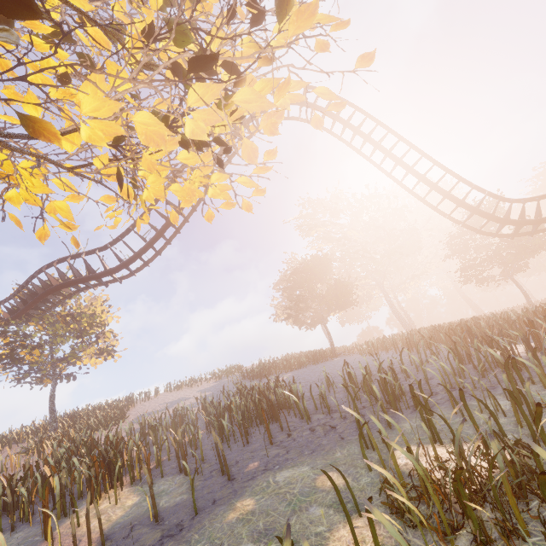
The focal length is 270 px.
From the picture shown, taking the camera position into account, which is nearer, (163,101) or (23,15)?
(23,15)

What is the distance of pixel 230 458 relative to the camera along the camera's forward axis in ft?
23.4

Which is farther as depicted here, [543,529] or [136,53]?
[136,53]

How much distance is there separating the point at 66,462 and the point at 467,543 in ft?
42.5

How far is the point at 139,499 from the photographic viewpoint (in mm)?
6289

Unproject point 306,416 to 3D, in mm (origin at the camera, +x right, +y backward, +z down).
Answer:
(981, -7945, 4184)

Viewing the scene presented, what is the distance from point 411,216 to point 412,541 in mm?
60870

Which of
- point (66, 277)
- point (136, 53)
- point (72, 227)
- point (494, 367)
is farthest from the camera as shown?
point (66, 277)

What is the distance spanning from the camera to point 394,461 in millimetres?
4051

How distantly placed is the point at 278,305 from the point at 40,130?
1859 inches

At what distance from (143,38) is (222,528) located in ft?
25.8

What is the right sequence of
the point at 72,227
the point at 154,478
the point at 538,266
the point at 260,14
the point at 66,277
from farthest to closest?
the point at 538,266
the point at 66,277
the point at 154,478
the point at 72,227
the point at 260,14

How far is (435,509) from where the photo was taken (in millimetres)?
3406

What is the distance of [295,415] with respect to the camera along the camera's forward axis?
350 inches

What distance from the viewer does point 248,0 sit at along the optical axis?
331 cm

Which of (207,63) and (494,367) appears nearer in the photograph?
(207,63)

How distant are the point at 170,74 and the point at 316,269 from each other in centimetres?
2738

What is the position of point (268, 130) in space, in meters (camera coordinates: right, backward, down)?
(-0.07, -4.00, -2.10)

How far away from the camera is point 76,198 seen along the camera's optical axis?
6.41m

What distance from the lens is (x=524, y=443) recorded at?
13.1ft

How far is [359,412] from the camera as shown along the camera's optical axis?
7090 millimetres

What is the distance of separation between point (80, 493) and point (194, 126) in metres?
10.00

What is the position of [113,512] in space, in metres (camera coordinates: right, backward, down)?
(-3.53, -6.02, 5.28)
